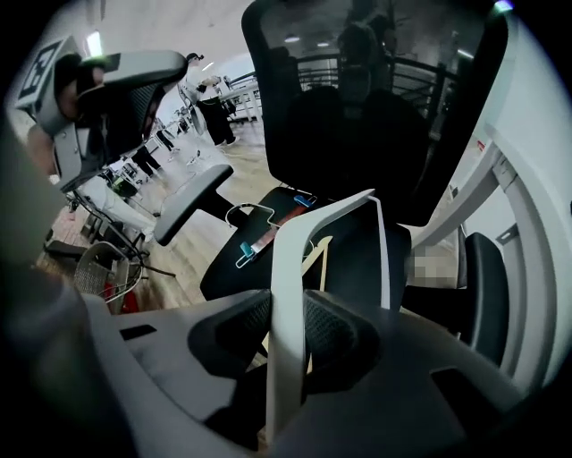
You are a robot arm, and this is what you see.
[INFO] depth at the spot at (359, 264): 31.8 centimetres
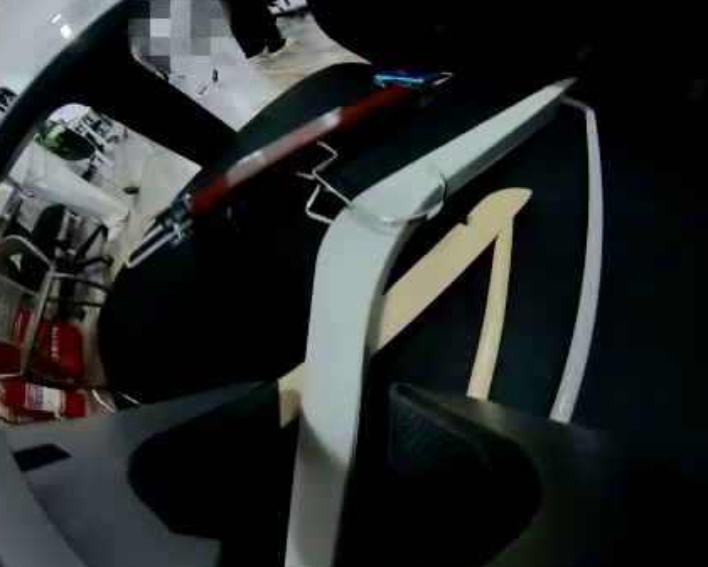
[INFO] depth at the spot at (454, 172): 12.6 centimetres
